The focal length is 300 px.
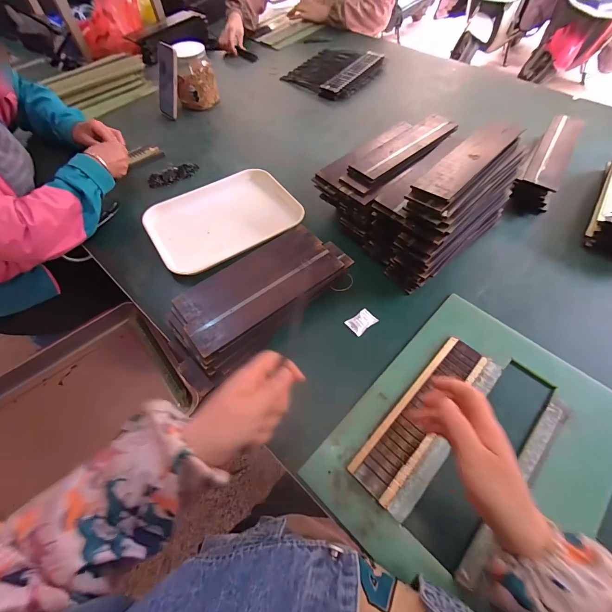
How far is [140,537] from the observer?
0.257 meters

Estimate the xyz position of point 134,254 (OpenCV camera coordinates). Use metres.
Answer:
(-0.334, -0.100, 0.591)

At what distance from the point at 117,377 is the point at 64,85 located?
82.1cm

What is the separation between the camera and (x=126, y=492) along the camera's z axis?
0.254m

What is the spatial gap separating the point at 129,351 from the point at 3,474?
1.130 feet

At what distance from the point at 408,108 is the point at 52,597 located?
42.48 inches

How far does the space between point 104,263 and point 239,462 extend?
0.779 m

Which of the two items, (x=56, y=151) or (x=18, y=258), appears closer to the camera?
(x=18, y=258)

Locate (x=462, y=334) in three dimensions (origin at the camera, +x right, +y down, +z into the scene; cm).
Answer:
(25.3, 4.6, 49.3)

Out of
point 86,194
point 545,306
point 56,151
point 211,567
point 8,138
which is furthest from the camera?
point 56,151

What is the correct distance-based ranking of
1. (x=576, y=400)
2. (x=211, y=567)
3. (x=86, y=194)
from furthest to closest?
(x=86, y=194) > (x=576, y=400) > (x=211, y=567)

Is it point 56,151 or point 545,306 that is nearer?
point 545,306

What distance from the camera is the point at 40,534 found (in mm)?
237

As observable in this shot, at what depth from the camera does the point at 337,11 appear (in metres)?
1.096

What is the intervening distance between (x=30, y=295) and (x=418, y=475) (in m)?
0.933

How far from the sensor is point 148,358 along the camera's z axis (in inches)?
31.36

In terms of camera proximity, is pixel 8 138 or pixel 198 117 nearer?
pixel 8 138

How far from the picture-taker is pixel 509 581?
255 mm

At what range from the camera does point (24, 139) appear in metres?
0.778

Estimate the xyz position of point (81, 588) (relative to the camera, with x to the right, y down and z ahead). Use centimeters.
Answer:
(-16.8, 21.2, 22.7)

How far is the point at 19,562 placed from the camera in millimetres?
229

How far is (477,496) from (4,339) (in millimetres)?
1832

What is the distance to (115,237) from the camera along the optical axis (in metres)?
0.625
